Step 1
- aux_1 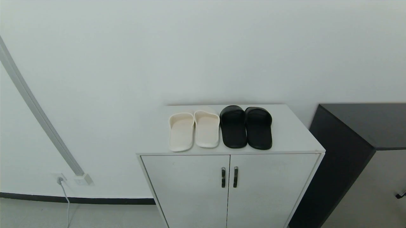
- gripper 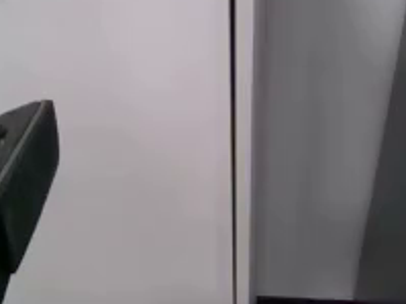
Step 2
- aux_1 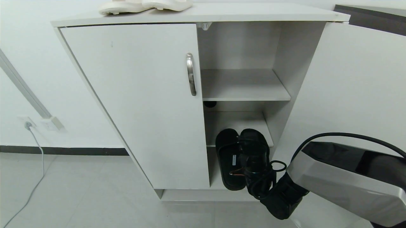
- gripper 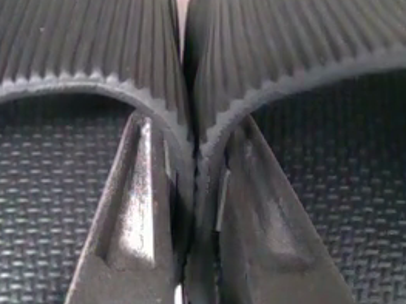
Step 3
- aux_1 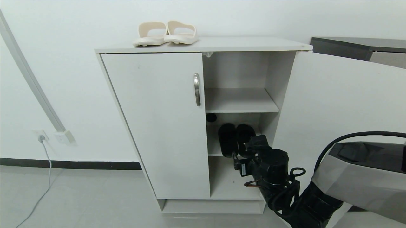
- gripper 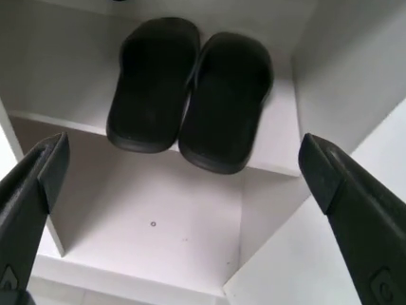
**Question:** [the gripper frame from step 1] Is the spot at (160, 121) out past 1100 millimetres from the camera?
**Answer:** no

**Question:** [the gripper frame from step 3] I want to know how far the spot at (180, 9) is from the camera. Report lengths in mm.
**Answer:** 423

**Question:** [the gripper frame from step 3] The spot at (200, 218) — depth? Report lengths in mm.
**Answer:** 525

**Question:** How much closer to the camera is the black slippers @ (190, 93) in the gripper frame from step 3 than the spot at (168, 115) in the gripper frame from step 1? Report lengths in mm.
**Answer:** 154

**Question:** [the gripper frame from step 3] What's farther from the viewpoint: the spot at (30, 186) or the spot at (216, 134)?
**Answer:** spot at (216, 134)

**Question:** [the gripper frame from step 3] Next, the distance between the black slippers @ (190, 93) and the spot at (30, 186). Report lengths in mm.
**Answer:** 288

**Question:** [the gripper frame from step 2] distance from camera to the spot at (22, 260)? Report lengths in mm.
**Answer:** 115

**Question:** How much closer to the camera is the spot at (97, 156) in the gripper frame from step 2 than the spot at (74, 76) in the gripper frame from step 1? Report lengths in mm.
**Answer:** 377

